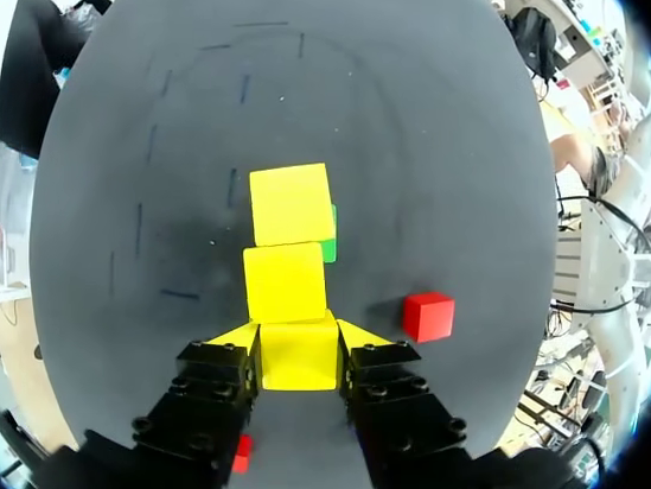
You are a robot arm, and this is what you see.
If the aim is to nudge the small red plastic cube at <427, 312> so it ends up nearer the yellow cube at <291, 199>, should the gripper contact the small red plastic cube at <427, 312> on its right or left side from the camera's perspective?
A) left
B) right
B
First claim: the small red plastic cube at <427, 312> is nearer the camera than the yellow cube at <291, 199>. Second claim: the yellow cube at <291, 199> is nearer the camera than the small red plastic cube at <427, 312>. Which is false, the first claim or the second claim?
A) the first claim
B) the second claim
A
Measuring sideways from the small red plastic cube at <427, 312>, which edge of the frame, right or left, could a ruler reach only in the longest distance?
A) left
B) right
A
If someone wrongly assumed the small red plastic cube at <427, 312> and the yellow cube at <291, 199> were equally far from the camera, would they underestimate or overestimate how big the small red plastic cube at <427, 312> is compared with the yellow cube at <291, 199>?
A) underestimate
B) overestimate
A
